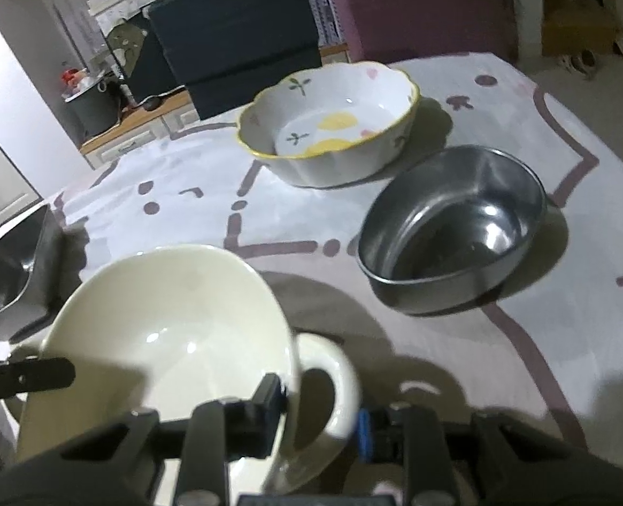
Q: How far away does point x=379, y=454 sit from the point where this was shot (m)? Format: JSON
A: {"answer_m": 0.088}
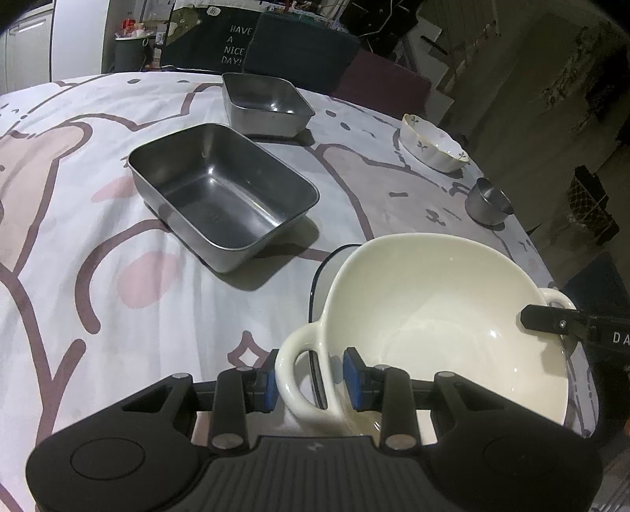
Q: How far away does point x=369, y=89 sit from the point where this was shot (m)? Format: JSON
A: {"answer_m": 1.530}
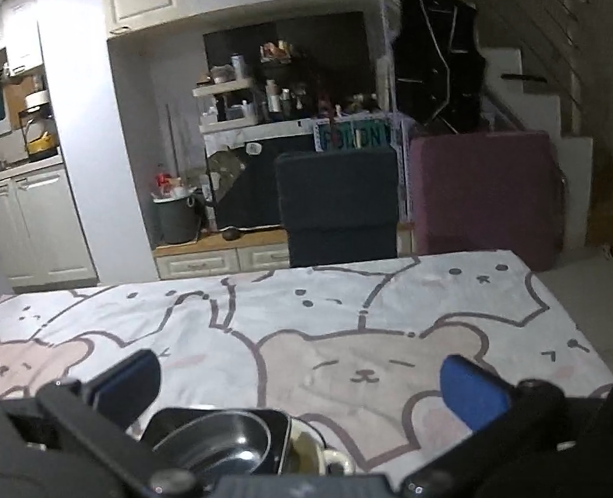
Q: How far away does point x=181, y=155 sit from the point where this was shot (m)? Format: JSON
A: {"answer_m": 2.629}
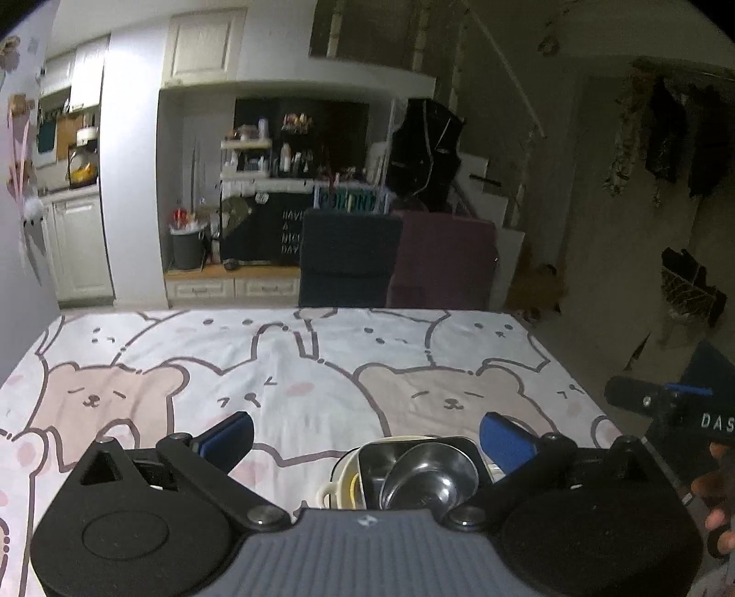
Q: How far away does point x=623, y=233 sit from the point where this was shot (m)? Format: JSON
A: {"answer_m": 2.058}
